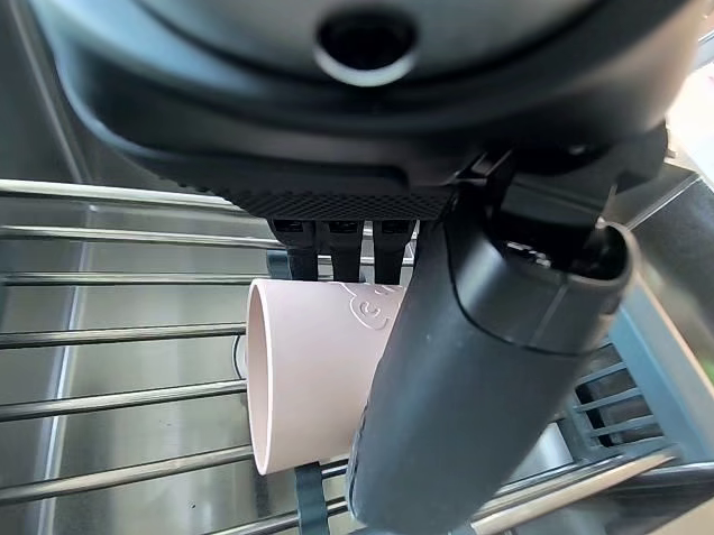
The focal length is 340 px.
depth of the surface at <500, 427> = 6.9 centimetres
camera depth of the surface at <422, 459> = 8.3 centimetres
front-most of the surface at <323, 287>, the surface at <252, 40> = the surface at <252, 40>
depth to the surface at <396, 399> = 8.1 centimetres
